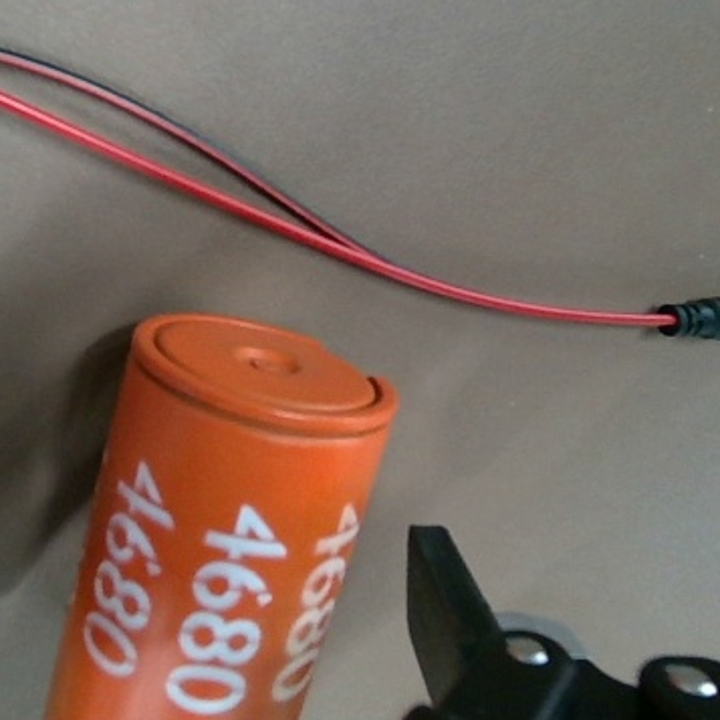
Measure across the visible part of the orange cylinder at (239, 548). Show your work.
Physical size: about 4.2 cm
Edge pixels: (93, 512), (345, 575)
Apparent size = sqrt((345 - 93)^2 + (575 - 512)^2) = 260 px
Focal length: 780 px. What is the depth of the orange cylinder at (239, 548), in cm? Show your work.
Distance = focal length * physical size / apparent size = 780 * 4.2 / 260 = 12.6 cm
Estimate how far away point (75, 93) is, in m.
0.135
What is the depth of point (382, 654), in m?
0.180
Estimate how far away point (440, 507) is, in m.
0.175
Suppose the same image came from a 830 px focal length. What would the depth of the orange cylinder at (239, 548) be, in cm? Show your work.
Distance = focal length * physical size / apparent size = 830 * 4.2 / 260 = 13.4 cm
